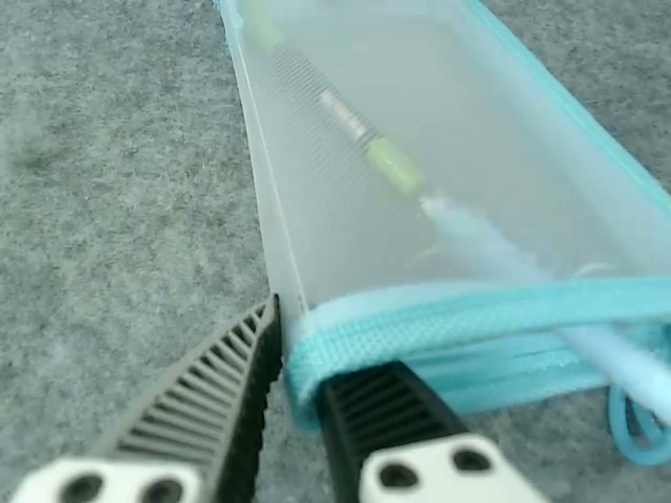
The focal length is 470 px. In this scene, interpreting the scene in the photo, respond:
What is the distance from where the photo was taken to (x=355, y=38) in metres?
0.238

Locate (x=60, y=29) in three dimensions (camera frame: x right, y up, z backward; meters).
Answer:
(-0.123, 0.102, -0.213)

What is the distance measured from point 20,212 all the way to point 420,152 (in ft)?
0.533

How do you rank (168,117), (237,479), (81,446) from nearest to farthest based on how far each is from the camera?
(237,479), (81,446), (168,117)

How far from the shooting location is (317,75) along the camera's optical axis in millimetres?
221

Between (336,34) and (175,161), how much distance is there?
0.354 feet

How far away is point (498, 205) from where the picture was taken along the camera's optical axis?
0.196 metres

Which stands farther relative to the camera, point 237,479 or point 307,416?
point 307,416

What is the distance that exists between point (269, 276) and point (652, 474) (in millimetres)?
146

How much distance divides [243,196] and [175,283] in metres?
0.042

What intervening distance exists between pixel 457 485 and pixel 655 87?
0.216 meters

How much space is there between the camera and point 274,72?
0.217 meters

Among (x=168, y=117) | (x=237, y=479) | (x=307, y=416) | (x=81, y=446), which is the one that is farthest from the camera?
(x=168, y=117)

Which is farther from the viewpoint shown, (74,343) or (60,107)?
(60,107)

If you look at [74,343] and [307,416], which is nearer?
[307,416]

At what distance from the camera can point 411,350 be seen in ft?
0.346

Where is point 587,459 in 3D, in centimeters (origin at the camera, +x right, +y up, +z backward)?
(8.5, -6.8, -15.8)

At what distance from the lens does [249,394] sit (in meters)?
0.094

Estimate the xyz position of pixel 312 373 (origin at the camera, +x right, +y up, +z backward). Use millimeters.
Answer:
(-5, -25, -102)

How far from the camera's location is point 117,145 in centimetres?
19.4

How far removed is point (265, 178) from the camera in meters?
0.189

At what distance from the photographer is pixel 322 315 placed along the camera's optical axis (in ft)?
0.366

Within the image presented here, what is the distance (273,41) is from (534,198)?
14.0 cm
